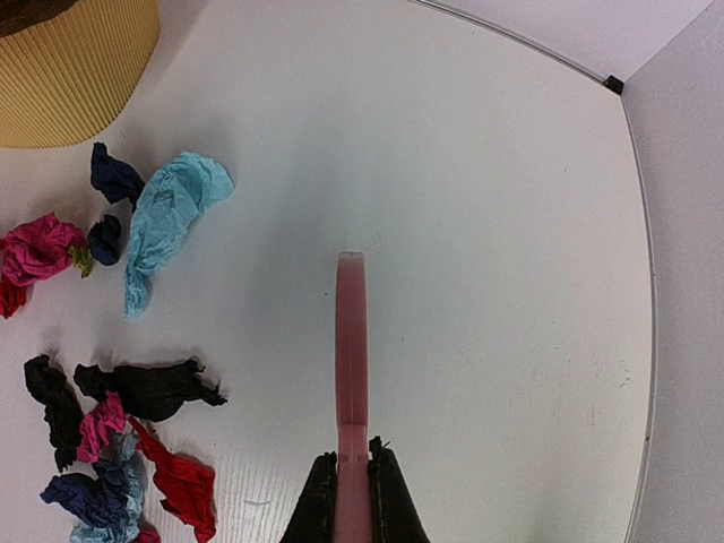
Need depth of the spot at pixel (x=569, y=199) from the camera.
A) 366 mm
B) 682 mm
A)
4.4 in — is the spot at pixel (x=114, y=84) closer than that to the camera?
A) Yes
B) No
B)
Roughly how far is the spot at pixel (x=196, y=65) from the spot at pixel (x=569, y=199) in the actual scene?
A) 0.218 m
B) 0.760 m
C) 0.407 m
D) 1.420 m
C)
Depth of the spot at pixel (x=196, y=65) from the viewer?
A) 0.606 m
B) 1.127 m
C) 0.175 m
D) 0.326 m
D)
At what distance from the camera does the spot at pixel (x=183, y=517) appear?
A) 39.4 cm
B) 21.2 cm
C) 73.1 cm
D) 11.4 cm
B)
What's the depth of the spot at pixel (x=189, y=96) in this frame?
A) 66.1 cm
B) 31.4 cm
B)
